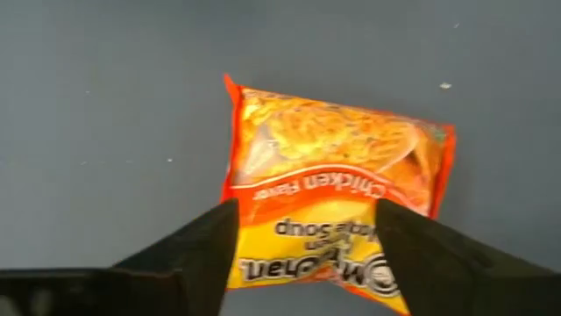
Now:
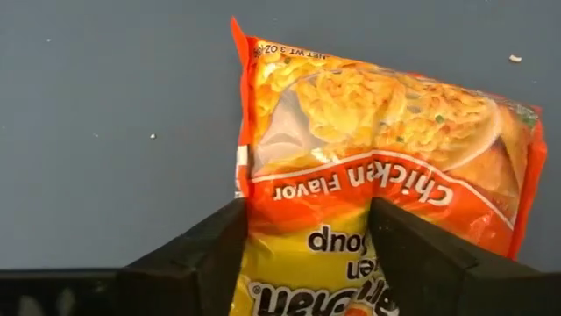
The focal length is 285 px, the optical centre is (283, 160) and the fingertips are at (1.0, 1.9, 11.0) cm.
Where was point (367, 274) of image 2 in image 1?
[323, 246]
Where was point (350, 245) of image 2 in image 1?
[307, 230]
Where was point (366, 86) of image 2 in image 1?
[317, 120]
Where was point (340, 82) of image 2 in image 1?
[299, 117]
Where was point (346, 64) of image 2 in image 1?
[304, 103]
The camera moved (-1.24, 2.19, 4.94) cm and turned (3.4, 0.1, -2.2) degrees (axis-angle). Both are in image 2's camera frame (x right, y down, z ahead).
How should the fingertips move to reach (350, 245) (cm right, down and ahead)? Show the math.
Same point in image 1: (307, 230)
Lens distortion: small
Without the rotation = (307, 230) rotated by (-3.4, -0.1, 2.2) degrees = (304, 249)
Shift in x = 304 − 350 = -46 px
Pixels from centre = 304 − 283 = 21 px
Depth = (focal length × move right − pixels from centre × move ahead) / shift = (285 × (-1.24) − 21 × 4.94) / (-46) = (-353.4 − 103.74) / (-46) = -457.14 / (-46) = 9.9 cm
Right of the camera = (x − centre x) × depth / focal length = (350 − 283) × 9.9 / 285 = 2.3 cm
Down from the camera = (y − centre y) × depth / focal length = (245 − 160) × 9.9 / 285 = 3.0 cm
Offset = (right, down, depth) − fingertips = (2.3, 3.0, 9.9) − (1.0, 1.9, 11.0) = (1.3, 1.1, -1.1) cm
Would closing now pinch that exact spot? yes
